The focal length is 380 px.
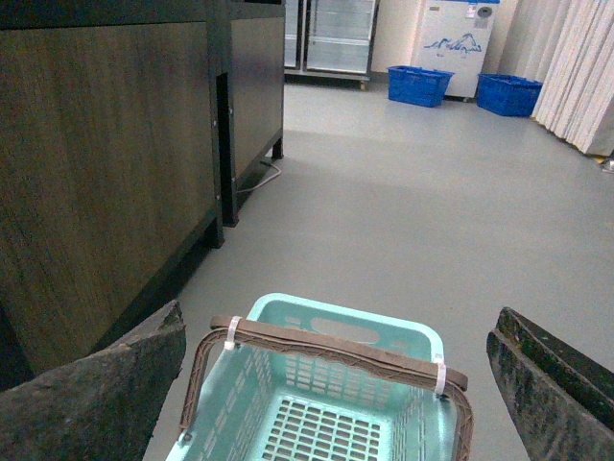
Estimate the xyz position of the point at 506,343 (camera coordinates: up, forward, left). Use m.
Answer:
(-0.026, 0.092, -0.048)

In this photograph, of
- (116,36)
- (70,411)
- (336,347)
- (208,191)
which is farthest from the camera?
(208,191)

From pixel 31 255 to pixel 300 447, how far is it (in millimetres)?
468

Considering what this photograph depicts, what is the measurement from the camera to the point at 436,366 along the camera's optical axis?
14.31 inches

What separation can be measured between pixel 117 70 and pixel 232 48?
0.538 meters

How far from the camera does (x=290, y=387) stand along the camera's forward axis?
668 mm

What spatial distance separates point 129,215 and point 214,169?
399mm

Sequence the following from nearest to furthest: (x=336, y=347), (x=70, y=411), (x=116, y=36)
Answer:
1. (x=70, y=411)
2. (x=336, y=347)
3. (x=116, y=36)

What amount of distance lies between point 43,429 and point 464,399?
1.211 feet

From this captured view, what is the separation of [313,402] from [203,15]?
830 millimetres

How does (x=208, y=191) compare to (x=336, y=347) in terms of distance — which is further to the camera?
(x=208, y=191)

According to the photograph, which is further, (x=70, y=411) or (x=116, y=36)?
(x=116, y=36)

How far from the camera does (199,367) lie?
1.320 ft

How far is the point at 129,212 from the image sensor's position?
0.642 m

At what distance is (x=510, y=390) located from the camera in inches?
3.53

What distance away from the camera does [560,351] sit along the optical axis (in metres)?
0.080

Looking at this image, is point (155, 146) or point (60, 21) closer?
point (60, 21)

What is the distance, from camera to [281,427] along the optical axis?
0.616 m

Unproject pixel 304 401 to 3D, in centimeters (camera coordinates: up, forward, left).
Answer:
(-28.6, 66.0, 0.3)

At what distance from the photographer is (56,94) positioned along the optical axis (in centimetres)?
46.6

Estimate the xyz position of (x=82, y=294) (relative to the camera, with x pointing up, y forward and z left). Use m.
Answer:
(-0.084, 0.551, 0.324)

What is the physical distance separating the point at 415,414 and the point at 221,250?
697mm

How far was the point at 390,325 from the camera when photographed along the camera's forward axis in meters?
0.582
